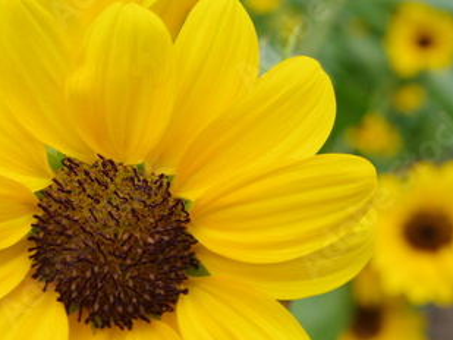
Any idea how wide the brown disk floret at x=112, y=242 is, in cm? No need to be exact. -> My estimate is 4 cm.
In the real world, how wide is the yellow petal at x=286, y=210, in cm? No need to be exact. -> I'd say 2 cm.
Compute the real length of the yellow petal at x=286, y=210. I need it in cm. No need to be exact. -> Estimated 4 cm.
